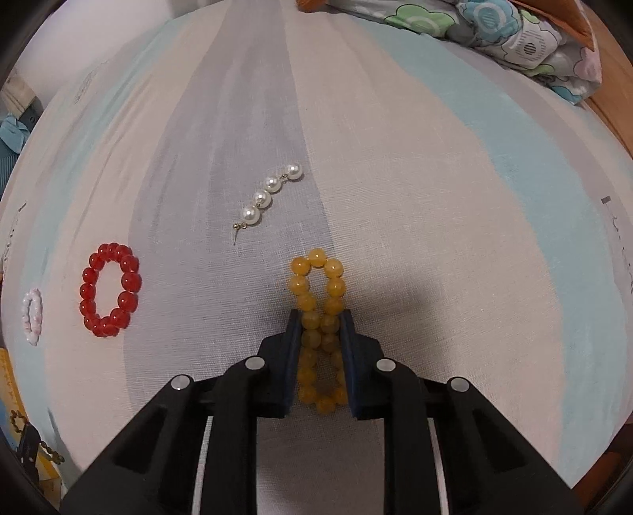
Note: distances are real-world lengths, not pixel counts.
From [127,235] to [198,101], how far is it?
0.565ft

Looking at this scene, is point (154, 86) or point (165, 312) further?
point (154, 86)

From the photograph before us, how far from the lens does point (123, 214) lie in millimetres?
152

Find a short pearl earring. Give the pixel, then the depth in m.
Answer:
(266,193), 0.147 m

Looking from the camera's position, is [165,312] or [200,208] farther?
[200,208]

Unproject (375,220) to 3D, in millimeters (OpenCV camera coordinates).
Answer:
(31, -22, 141)

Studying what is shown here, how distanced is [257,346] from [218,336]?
2.3 cm

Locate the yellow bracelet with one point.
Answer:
(319, 317)

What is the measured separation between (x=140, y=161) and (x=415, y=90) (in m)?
0.290

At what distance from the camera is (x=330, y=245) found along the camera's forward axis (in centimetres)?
13.6

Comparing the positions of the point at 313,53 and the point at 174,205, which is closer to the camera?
the point at 174,205

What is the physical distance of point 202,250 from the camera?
0.137 meters

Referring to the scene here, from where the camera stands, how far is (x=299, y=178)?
0.506 ft

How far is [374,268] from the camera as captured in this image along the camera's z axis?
13.1 cm

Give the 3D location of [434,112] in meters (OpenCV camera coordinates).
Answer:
(0.106, -0.138, 0.184)

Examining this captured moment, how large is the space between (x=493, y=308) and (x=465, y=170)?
10.4cm

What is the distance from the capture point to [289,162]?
0.160m

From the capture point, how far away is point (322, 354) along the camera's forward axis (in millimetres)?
114

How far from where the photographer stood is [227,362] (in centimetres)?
11.4
